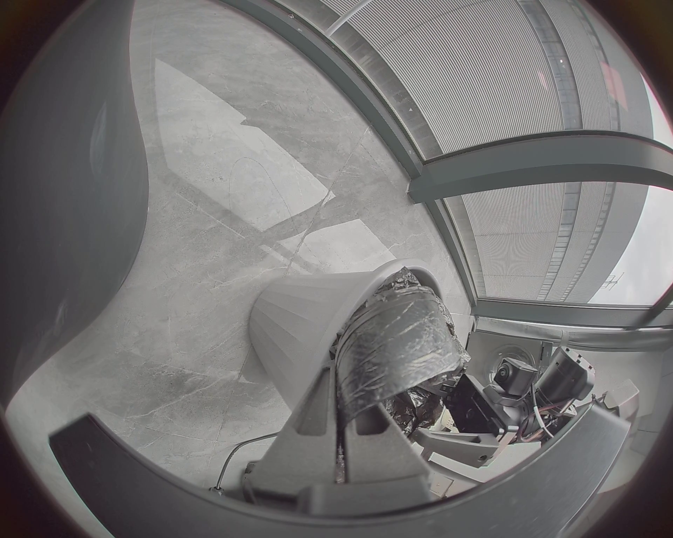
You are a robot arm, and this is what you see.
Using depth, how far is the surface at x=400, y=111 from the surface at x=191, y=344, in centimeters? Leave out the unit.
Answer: 82.8
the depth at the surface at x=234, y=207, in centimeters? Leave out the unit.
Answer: 26.7
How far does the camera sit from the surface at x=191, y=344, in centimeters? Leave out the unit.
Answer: 22.3
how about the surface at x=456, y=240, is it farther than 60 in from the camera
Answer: Nope
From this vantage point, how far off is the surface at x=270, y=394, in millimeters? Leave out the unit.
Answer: 306
